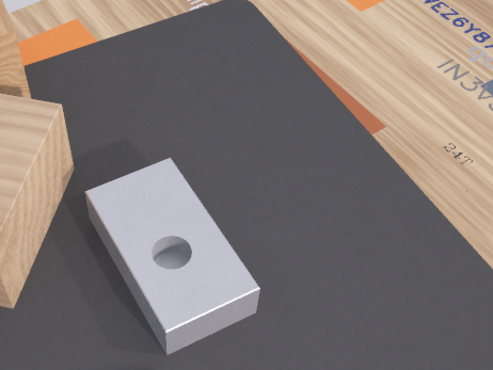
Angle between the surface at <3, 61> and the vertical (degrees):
0
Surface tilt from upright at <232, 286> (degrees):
90
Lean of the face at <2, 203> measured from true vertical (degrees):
90
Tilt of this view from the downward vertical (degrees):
39
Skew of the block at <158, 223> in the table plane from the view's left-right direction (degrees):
59
